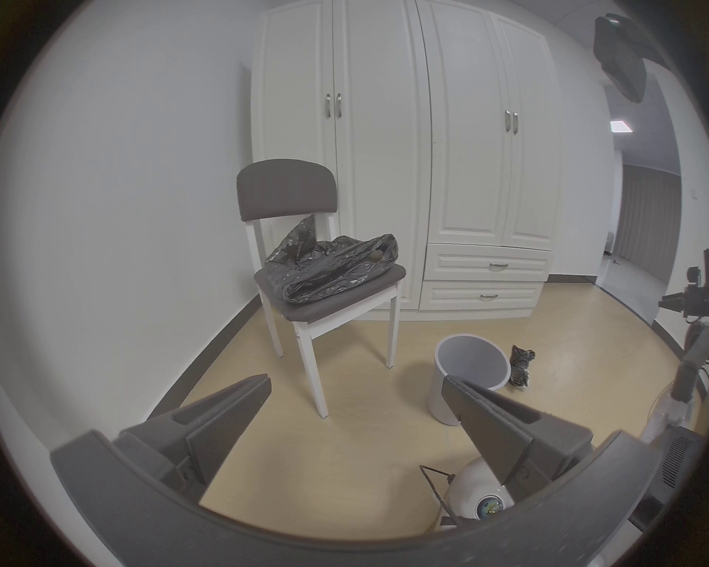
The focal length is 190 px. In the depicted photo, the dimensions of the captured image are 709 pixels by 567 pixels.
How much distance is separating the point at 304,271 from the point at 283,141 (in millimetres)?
698

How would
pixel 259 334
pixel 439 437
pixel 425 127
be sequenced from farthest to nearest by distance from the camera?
pixel 259 334, pixel 425 127, pixel 439 437

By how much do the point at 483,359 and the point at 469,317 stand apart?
525 mm

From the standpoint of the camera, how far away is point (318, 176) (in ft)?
2.214

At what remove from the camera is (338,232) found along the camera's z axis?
0.854 m

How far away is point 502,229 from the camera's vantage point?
76.5cm

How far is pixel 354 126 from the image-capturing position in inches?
25.47

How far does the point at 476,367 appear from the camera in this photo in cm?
55.7

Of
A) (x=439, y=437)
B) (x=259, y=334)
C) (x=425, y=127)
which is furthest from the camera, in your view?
(x=259, y=334)

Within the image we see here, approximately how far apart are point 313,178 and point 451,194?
0.581 meters

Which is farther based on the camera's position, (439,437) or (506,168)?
(506,168)

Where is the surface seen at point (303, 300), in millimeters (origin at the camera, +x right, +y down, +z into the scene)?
(-100, 31, 369)

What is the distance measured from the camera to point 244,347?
86.4 cm

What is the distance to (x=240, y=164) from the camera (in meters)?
0.914

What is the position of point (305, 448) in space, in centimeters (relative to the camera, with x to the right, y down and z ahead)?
(-15.0, 49.9, 46.2)

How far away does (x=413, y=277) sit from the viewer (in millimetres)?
919

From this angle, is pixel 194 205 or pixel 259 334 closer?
pixel 194 205

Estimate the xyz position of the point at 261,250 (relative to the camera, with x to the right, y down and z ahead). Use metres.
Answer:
(-0.480, -0.179, 0.924)

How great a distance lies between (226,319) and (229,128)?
1051 millimetres

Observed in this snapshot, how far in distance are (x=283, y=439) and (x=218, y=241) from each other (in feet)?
2.993

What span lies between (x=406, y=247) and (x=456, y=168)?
0.421 meters

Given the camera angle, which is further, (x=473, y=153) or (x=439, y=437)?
(x=473, y=153)

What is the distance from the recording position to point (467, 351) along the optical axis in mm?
571
